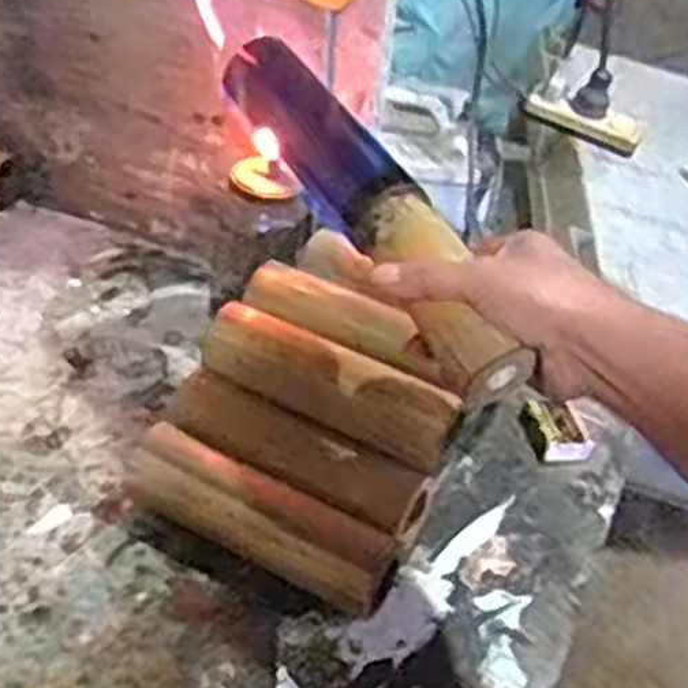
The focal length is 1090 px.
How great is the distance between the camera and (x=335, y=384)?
2.258 ft

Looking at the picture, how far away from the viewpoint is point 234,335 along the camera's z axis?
0.733 metres

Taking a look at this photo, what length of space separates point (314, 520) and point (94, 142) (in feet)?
1.408

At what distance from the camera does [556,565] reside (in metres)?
0.713

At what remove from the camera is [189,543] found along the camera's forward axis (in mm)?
683

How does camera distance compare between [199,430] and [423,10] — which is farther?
[423,10]

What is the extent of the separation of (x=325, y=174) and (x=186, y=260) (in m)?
0.298

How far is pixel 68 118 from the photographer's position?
35.93 inches

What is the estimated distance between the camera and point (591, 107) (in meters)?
0.994

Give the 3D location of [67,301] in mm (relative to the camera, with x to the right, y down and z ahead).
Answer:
(-224, -35, 870)

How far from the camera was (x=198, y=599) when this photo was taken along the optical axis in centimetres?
65.6

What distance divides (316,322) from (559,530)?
0.213 meters

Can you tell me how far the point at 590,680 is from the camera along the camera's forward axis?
3.838ft

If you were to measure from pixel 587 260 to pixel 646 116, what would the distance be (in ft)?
0.939

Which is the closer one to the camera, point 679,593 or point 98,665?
point 98,665

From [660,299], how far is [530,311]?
2.207ft

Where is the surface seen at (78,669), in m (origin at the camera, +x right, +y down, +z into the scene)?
(-0.148, 0.180, 0.608)

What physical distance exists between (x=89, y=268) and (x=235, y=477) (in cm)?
31.7

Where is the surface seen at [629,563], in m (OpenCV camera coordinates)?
(0.311, 0.238, 1.229)

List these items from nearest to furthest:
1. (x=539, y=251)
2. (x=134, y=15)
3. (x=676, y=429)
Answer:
(x=676, y=429)
(x=539, y=251)
(x=134, y=15)

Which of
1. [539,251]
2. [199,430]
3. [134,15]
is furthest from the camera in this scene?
[134,15]

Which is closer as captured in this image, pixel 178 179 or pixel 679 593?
pixel 178 179

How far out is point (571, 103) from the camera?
100.2 centimetres
